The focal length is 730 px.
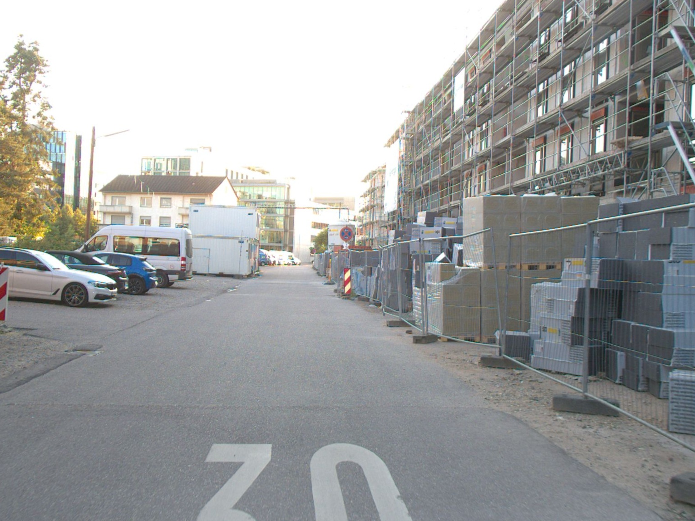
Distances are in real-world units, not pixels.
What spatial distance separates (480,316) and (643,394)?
601 cm

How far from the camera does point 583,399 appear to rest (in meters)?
7.94

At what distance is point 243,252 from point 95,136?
66.0ft

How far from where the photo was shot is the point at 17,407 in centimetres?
736

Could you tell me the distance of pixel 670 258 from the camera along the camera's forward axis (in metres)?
9.36

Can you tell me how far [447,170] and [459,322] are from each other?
3659 centimetres

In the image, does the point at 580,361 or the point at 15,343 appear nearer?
the point at 580,361

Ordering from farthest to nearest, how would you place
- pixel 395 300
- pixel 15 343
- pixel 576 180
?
pixel 576 180
pixel 395 300
pixel 15 343

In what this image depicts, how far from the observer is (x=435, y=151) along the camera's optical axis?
5084 centimetres

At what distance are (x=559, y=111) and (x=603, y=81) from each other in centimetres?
350

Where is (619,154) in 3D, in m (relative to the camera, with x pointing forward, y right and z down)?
(21.38, 7.85, -2.92)

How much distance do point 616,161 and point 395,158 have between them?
155 ft

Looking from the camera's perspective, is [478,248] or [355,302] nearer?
[478,248]

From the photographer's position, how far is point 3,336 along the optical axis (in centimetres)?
1272

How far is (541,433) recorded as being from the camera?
6.58 m

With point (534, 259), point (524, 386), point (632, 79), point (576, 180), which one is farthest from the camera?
point (576, 180)

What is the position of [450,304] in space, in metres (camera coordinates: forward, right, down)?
(14.89, 2.08, 0.85)

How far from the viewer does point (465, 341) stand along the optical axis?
1473 cm

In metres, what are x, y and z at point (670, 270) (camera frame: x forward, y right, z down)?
(9.35, 4.06, 0.12)

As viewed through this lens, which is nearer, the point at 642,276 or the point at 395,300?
the point at 642,276

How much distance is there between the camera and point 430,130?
2181 inches

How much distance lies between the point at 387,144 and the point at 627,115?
53674mm

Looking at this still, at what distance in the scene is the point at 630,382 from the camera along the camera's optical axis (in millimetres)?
9994
